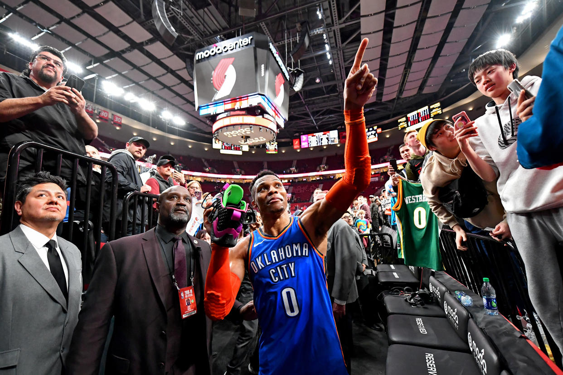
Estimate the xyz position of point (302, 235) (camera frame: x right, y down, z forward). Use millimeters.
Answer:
(163, 369, 1790)

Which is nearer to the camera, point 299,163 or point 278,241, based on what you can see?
point 278,241

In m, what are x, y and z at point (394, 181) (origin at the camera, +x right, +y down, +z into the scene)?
(1.77, -0.10, 3.64)

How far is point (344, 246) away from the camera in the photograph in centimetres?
322

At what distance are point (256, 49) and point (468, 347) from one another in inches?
304

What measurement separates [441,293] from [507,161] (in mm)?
1922

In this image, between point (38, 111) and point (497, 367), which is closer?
point (497, 367)

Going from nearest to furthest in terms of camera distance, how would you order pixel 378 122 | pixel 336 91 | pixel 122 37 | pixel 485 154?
pixel 485 154
pixel 122 37
pixel 336 91
pixel 378 122

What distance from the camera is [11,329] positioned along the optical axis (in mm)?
1409

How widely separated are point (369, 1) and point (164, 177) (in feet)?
25.6

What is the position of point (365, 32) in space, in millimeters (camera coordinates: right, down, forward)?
(3068, -5679, 8508)

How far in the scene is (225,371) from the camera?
296 centimetres

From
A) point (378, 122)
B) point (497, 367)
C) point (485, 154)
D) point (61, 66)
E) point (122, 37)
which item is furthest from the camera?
point (378, 122)

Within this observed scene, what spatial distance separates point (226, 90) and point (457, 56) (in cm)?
1073

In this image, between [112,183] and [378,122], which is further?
[378,122]

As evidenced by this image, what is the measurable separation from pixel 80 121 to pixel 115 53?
9.50 meters

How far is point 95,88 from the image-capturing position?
13.9 m

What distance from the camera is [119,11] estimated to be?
7301 mm

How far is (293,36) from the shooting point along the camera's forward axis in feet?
34.2

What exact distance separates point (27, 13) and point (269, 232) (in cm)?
1085

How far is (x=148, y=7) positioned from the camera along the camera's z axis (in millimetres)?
8961

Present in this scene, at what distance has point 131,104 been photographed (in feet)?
55.3

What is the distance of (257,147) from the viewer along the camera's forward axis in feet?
91.7
